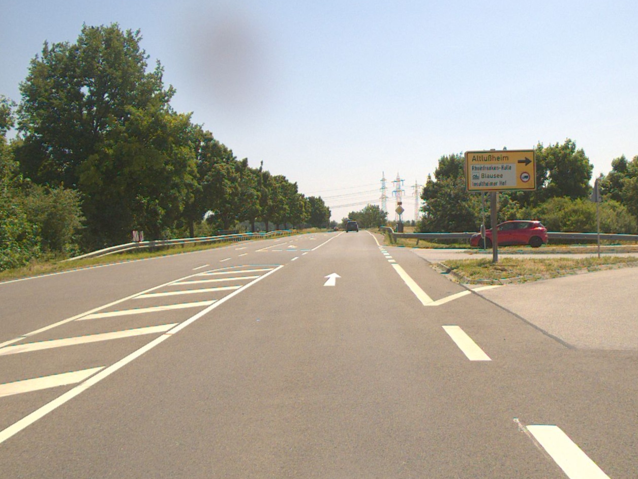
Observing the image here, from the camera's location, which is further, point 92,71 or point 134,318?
point 92,71

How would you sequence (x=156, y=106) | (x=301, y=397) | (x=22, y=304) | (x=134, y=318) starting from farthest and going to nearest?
(x=156, y=106), (x=22, y=304), (x=134, y=318), (x=301, y=397)

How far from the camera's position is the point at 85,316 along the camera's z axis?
13.7 m

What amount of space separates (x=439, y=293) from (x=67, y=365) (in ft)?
33.0

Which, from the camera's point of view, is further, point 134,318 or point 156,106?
point 156,106

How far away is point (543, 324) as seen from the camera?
1224 centimetres

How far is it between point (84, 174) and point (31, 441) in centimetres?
3989

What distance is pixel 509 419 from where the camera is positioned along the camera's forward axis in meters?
6.43

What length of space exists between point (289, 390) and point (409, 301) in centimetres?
830

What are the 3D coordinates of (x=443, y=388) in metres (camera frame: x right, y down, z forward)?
(1.17, 1.33, 7.72)

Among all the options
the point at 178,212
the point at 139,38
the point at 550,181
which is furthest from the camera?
the point at 550,181

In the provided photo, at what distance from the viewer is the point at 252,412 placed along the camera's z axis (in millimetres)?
6896

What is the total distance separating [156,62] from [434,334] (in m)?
40.6

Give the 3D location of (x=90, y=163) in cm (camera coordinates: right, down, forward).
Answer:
(-1218, -388, 4479)

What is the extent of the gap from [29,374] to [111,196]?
45048 millimetres

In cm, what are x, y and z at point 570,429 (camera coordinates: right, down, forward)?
(190, 137, 614)

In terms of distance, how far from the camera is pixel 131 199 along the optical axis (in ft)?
155

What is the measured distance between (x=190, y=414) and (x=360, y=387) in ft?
5.87

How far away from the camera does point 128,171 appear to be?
4491cm

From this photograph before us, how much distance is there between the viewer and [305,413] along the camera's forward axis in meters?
6.73

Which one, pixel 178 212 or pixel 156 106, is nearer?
pixel 156 106

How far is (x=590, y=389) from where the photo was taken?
7.66 m

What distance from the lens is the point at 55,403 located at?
23.3ft
